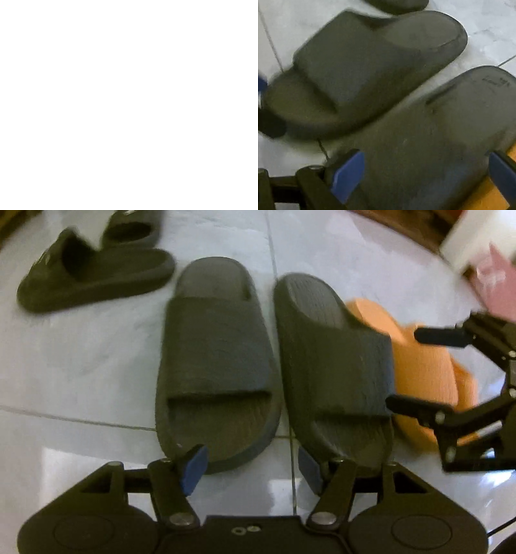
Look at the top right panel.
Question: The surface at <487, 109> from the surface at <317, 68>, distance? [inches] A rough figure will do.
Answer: I get 7 inches.

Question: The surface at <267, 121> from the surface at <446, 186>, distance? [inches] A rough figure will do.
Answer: I get 6 inches.

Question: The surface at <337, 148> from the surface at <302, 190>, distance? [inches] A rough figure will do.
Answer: I get 7 inches.

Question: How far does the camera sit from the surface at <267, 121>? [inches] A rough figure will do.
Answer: The surface at <267, 121> sits about 6 inches away.

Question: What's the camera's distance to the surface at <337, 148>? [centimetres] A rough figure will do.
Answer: It's 25 centimetres away.

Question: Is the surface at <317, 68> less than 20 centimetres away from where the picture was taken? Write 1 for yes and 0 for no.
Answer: 0

